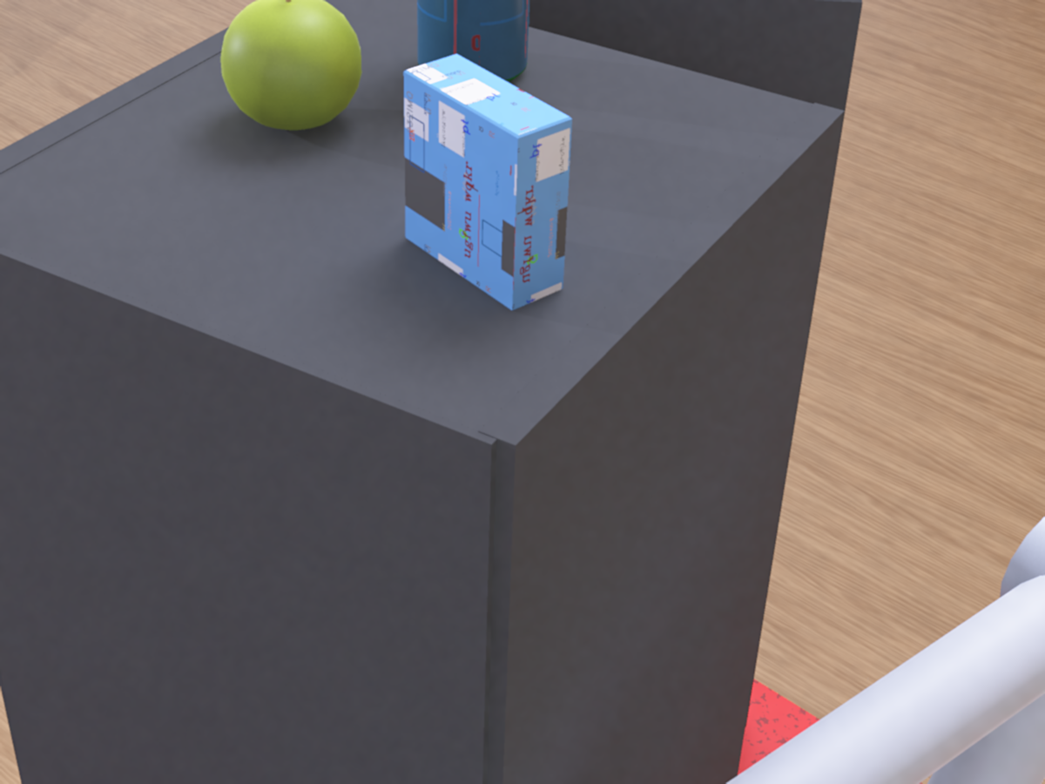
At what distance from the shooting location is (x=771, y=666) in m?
2.12

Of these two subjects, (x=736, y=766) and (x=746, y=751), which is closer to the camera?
(x=736, y=766)

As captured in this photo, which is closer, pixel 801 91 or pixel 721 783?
pixel 801 91

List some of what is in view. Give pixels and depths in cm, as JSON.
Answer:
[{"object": "box", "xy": [486, 179], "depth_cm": 61.7}]

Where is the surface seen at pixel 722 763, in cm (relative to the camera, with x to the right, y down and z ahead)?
(12.1, 22.5, 100.7)

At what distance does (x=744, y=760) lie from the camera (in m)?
1.20

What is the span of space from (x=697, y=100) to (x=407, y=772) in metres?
0.34

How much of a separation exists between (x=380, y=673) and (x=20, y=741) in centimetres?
28.7

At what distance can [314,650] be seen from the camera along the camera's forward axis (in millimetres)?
684

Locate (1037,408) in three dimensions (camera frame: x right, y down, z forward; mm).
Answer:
(801, 25, 2588)

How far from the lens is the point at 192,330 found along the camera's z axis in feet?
2.04

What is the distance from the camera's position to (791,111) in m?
0.78

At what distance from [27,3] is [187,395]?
3.33 meters

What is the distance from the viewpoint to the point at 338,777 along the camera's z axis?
72.3 centimetres

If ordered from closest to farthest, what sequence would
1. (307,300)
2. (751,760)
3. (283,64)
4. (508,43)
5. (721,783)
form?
(307,300)
(283,64)
(508,43)
(721,783)
(751,760)

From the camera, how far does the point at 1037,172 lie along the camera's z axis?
10.546 ft

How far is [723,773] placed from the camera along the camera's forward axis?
1018 millimetres

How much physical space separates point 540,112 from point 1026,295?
7.887 ft
